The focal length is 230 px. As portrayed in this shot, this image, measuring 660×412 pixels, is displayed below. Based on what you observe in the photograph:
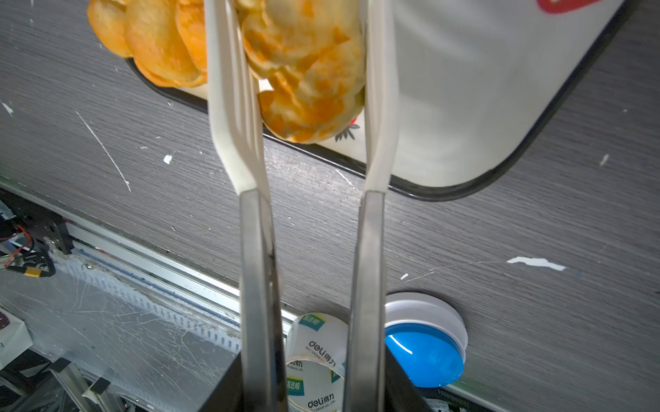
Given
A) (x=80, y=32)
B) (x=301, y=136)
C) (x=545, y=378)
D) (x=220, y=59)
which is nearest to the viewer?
(x=220, y=59)

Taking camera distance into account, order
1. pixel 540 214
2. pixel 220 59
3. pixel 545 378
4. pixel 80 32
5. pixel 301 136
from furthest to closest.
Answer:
pixel 545 378 → pixel 80 32 → pixel 540 214 → pixel 301 136 → pixel 220 59

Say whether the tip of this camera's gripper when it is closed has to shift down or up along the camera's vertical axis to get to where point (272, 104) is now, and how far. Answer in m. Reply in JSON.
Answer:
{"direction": "up", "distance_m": 0.099}

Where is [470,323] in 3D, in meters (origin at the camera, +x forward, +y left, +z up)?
(0.205, -0.138, -0.096)

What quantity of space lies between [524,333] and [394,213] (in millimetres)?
152

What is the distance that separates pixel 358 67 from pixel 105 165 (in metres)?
0.268

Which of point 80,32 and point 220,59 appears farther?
point 80,32

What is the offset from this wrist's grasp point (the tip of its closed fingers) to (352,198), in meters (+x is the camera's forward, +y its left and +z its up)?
(0.086, -0.030, 0.058)

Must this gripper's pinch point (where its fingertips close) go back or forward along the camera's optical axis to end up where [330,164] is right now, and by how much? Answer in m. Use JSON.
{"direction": "forward", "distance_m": 0.062}

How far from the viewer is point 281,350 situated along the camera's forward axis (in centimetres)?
6.5

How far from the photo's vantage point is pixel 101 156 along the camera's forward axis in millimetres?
232

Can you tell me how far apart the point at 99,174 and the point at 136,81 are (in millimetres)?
124

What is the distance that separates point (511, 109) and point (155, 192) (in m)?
0.291

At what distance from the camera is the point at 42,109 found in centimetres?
22.4

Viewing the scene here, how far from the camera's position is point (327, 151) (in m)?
0.156

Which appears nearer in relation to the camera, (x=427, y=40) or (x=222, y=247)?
(x=427, y=40)

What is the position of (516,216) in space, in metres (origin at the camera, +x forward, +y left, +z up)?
(0.154, -0.135, -0.005)

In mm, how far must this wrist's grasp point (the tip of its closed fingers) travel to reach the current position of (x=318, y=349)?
143

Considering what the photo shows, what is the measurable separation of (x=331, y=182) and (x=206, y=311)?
0.245 meters

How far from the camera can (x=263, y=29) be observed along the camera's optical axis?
9.9 centimetres

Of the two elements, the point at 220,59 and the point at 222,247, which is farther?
the point at 222,247

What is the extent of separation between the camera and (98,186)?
0.255 metres

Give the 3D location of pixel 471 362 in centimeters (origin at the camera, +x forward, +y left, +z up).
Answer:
(22.5, -15.3, -14.1)

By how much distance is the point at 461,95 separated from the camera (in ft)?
0.426

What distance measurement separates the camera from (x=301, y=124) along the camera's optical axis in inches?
4.46

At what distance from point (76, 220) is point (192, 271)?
16.8 centimetres

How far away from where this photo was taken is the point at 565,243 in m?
0.154
